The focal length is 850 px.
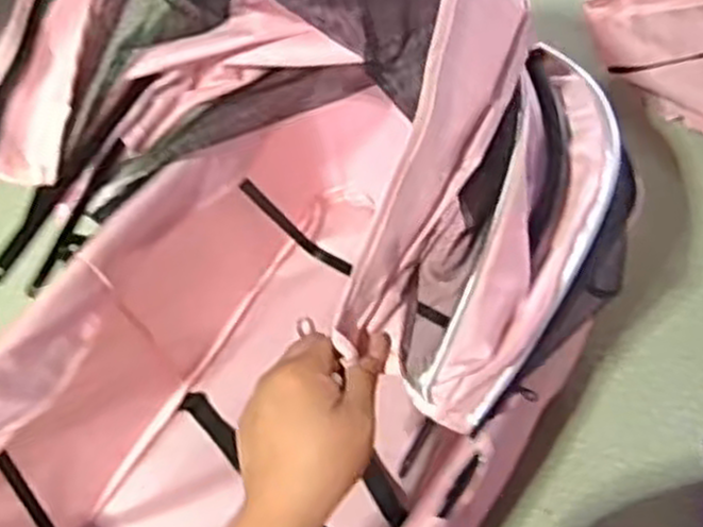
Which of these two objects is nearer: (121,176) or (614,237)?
(614,237)

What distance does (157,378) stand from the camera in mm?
780

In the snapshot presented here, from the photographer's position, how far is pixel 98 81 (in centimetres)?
66.6

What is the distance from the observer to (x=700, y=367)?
2.528 ft

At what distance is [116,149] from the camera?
681mm

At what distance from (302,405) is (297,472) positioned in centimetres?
3.6

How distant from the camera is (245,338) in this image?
2.726ft

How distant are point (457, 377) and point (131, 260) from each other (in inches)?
12.48

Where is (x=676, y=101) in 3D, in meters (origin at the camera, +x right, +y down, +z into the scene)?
(0.352, -0.173, 0.913)

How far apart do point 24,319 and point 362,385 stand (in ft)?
0.907

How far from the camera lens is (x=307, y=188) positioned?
2.929 feet

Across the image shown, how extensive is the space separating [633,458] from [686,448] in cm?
4.8

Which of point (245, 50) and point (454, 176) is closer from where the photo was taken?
point (454, 176)

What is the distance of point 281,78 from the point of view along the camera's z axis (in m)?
0.702

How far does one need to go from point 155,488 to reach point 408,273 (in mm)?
377

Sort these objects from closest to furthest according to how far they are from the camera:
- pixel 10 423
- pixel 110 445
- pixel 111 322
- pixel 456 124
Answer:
pixel 456 124 < pixel 10 423 < pixel 111 322 < pixel 110 445

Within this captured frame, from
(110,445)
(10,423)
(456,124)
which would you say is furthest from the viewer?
(110,445)

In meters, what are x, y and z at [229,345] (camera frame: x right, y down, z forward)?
(-0.117, 0.081, 0.826)

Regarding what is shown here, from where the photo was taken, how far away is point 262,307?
0.848 meters

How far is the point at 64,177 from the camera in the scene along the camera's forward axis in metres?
0.658

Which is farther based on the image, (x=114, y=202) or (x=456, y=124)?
(x=114, y=202)

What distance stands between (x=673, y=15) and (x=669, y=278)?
28.4 centimetres

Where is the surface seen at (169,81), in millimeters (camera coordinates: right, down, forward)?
(-141, -141, 693)
